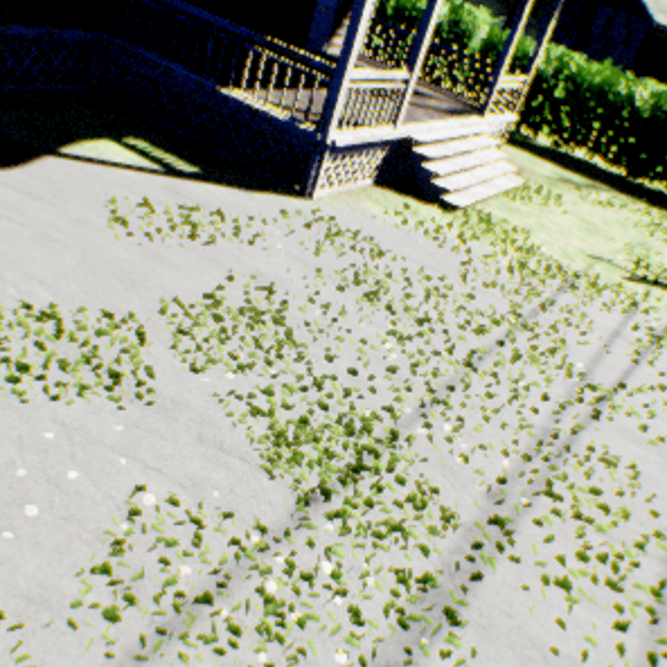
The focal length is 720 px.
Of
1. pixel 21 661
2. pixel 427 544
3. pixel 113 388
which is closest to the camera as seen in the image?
pixel 21 661

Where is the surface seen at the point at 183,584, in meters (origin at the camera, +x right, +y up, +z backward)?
(-0.98, -1.66, -4.63)

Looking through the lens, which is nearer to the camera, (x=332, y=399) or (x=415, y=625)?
(x=415, y=625)

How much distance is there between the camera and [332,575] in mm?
5038

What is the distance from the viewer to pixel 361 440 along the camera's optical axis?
661 cm

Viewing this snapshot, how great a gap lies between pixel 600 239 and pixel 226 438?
11942 mm

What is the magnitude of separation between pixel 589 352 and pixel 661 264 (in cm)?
643

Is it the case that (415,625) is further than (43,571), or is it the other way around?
(415,625)

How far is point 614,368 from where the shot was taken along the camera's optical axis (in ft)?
32.1

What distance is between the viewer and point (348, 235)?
441 inches

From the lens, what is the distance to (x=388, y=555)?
541 centimetres

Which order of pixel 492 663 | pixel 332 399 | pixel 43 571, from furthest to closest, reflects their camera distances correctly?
pixel 332 399, pixel 492 663, pixel 43 571

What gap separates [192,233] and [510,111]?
12912mm

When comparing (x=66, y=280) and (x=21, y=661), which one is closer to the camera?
(x=21, y=661)

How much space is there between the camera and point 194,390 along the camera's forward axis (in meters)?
6.53

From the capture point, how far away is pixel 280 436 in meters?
6.29

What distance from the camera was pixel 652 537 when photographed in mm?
6618

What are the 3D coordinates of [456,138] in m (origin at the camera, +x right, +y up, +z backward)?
(2.76, 4.30, -16.44)

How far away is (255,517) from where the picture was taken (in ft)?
17.4

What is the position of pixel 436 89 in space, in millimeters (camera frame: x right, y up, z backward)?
(2856, 6690, -20409)

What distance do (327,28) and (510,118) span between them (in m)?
5.38

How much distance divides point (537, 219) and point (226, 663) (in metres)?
13.0

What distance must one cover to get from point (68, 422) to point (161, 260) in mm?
3318
